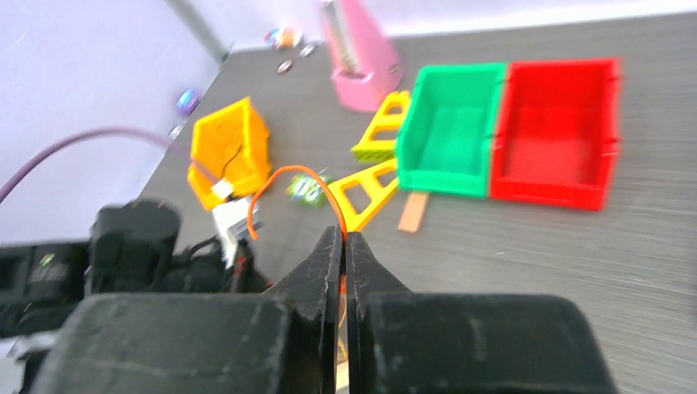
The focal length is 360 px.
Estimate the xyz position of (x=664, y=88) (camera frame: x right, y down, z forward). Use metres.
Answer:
(0.405, -0.142, 0.454)

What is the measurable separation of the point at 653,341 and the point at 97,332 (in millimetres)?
455

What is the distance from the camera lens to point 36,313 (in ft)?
0.983

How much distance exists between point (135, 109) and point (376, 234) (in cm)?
65.1

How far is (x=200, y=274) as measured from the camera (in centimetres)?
39.2

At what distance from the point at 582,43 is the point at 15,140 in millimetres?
960

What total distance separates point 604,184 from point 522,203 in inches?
3.74

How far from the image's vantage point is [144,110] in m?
0.816

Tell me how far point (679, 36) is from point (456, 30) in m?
0.317

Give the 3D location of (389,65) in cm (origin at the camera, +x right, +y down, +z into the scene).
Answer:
(6.5, -22.6, 60.1)

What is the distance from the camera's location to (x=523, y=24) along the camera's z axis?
1.971ft

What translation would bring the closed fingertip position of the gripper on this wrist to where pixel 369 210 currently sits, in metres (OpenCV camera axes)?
(0.030, 0.001, 0.359)

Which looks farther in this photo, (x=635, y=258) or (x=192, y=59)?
(x=192, y=59)

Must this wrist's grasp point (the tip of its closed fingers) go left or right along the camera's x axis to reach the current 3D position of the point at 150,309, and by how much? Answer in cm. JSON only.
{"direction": "left", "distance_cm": 1.6}

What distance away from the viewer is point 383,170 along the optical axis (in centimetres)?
53.9

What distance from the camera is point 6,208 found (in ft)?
2.062

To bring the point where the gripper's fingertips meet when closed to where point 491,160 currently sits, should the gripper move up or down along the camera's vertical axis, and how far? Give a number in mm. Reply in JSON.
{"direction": "up", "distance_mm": 61}

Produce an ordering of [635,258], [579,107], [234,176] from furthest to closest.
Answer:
[234,176], [579,107], [635,258]

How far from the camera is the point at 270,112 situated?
0.729 metres

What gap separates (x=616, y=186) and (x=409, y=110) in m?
0.267

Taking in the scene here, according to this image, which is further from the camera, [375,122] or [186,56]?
[186,56]

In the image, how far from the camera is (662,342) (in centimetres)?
33.4

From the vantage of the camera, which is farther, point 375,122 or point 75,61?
point 75,61

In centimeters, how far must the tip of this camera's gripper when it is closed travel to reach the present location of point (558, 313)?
11.8

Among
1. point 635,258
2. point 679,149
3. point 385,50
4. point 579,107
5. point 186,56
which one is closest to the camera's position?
point 635,258

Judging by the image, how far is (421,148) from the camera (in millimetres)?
525

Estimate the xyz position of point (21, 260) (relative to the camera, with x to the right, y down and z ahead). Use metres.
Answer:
(-0.287, 0.055, 0.308)
